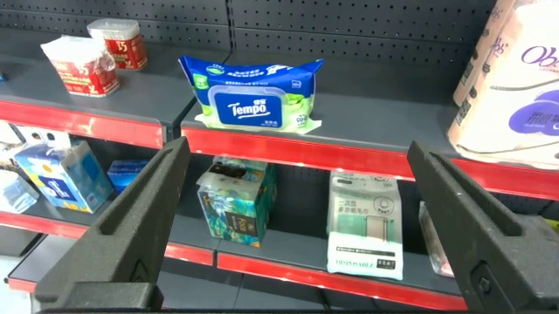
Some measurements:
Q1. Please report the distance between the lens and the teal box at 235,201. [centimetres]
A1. around 60.6 cm

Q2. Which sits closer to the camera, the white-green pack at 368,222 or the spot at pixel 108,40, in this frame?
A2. the spot at pixel 108,40

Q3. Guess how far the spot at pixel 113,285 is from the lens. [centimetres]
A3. around 6.5 cm

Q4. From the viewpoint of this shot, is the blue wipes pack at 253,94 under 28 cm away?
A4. no

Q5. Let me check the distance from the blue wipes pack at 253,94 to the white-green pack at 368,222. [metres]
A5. around 0.461 m

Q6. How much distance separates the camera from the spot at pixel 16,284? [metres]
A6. around 1.073 m

